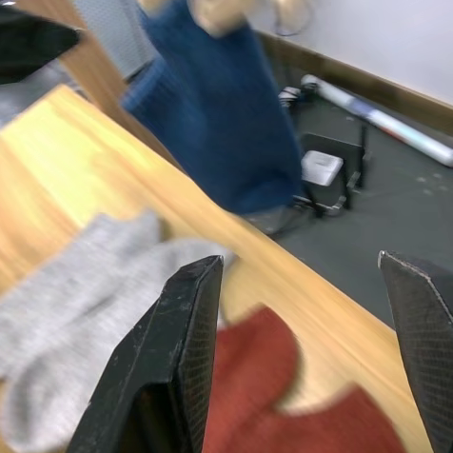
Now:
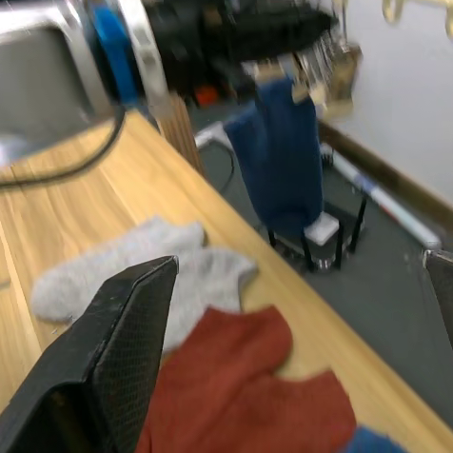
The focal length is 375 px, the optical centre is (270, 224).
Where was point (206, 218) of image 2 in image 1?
[165, 202]
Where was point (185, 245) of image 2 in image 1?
[139, 244]
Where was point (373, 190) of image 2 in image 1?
[371, 114]
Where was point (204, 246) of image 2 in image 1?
[163, 240]
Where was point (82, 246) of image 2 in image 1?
[19, 271]
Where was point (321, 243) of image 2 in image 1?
[326, 183]
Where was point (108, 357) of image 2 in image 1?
on the gripper
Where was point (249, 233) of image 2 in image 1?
[219, 210]
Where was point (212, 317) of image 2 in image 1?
hidden
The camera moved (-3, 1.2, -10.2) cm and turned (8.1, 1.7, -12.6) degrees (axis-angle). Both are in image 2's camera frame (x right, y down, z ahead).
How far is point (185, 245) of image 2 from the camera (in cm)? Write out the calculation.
Same point in image 1: (139, 244)
Lens distortion: small
Corrected for the turn = (139, 244) rotated by (-8.1, -1.7, 12.6) degrees = (118, 267)
Shift in x = 118 - 185 = -67 px
Pixels from centre = 118 - 270 = -152 px
Depth = (focal length · move right - pixels from centre · move ahead) / shift = (375 · (-3) - (-152) · (-10.2)) / (-67) = (-1125 - 1550.4) / (-67) = -2675.4 / (-67) = 39.9 cm
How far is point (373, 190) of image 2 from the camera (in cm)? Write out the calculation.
Same point in image 1: (371, 114)
Lens distortion: small
Corrected for the turn = (371, 114) rotated by (-8.1, -1.7, 12.6) degrees = (372, 192)
Shift in y = 192 - 190 = 2 px, too small to triangulate
Depth by eye ≈ 119.4 cm
